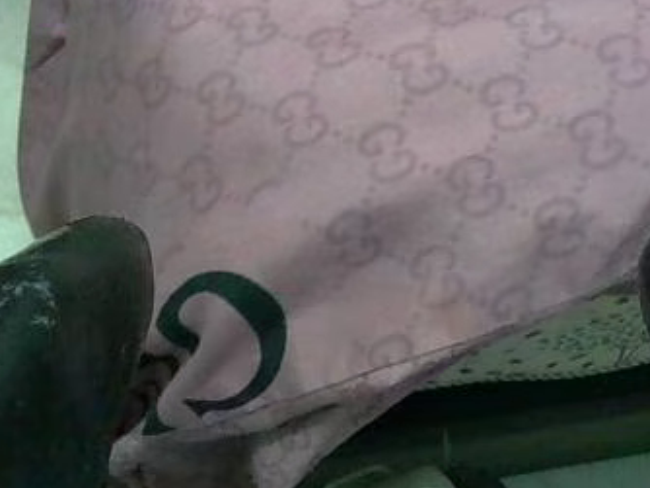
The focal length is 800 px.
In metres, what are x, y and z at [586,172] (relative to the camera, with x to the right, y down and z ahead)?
(0.066, -0.018, 0.197)

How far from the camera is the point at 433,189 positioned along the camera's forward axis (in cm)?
19.7

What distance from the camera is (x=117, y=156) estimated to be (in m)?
0.24

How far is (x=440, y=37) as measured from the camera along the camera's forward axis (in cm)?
20.7

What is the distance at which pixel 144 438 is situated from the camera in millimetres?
244

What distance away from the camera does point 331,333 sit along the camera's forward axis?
0.682 feet

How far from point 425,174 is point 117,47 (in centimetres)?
10.5

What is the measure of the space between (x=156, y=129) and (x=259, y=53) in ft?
0.12

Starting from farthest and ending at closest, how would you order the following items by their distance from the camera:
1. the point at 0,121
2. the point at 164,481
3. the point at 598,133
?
the point at 0,121 → the point at 164,481 → the point at 598,133

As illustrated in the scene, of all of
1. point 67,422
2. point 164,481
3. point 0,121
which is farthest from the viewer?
point 0,121

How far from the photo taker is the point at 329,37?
210 millimetres

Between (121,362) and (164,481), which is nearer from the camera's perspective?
(121,362)

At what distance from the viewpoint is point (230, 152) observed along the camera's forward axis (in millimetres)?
209

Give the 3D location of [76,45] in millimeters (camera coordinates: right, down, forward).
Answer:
(-86, -69, 273)

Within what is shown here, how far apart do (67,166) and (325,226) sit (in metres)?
0.13

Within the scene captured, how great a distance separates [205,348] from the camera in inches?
8.37

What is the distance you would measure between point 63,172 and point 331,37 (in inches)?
5.46

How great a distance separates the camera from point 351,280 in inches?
7.97

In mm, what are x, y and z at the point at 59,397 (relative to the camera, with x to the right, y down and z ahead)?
(-23, 14, 71)

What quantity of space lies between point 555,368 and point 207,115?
9.32 inches

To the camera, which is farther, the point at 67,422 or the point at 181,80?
the point at 181,80

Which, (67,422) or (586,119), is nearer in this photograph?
(67,422)

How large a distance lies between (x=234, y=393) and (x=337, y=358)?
1.27 inches
